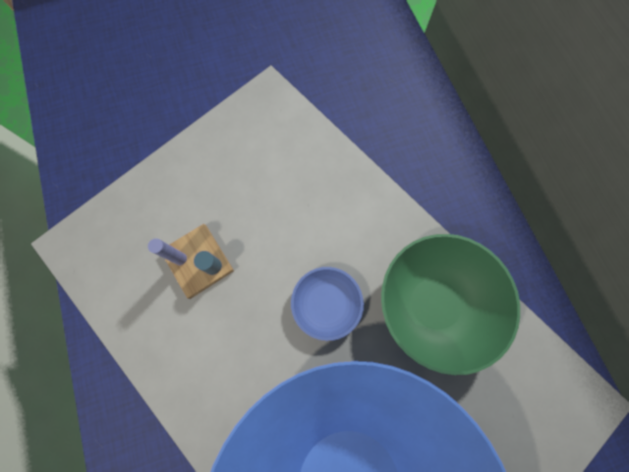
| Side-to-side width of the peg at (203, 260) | 21 millimeters |
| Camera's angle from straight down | 15° |
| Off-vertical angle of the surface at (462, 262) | 40° |
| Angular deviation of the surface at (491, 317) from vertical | 37° |
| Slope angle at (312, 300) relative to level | 1° |
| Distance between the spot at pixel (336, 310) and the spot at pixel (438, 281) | 123 millimeters |
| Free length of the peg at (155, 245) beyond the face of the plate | 66 millimeters |
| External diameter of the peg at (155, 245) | 15 millimeters |
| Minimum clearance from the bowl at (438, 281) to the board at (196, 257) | 169 millimeters |
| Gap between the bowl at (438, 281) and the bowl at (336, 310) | 24 millimeters |
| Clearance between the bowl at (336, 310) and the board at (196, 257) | 75 millimeters |
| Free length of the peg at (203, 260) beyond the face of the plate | 36 millimeters |
